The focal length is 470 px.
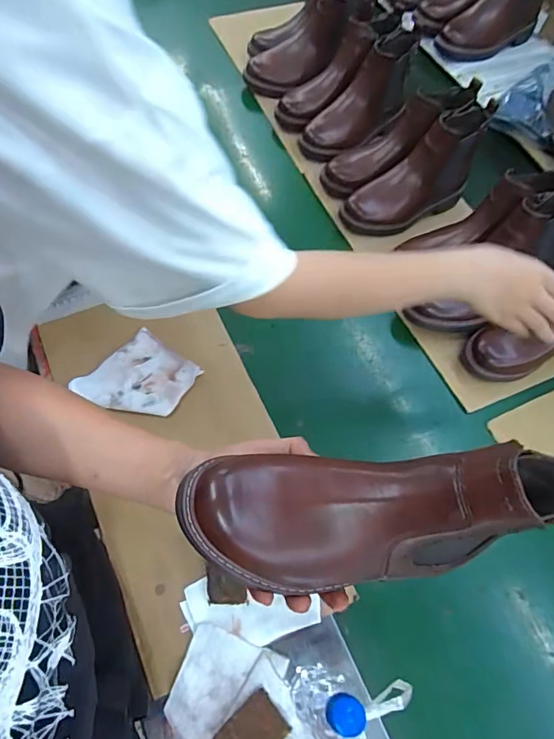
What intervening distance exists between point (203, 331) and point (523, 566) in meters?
0.53

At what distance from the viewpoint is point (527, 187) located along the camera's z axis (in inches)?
28.24

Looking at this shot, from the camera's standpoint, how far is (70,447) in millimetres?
364

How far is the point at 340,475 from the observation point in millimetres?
334

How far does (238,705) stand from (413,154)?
0.81m

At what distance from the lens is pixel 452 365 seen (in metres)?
0.75

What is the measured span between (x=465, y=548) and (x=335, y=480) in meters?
0.11

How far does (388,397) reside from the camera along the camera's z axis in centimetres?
73.6

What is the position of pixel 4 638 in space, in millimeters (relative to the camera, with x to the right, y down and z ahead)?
(-129, 127, 201)

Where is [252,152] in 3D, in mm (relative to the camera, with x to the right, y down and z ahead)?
(-58, -414, 938)

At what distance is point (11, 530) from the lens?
0.734 ft

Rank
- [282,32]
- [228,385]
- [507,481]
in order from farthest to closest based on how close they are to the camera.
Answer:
[282,32], [228,385], [507,481]

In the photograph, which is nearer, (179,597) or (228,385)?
(179,597)

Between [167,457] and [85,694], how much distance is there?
0.559ft

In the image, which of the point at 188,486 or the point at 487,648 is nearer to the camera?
the point at 188,486

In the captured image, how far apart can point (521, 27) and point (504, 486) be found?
1104 millimetres

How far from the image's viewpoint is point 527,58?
1088 millimetres

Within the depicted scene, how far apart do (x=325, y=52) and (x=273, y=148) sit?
0.20 m

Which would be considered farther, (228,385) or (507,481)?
(228,385)

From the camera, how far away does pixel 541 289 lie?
558 mm

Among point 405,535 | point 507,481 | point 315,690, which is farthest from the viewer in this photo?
point 315,690

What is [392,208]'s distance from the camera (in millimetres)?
826

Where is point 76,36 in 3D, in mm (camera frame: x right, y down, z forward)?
(-129, -206, 294)
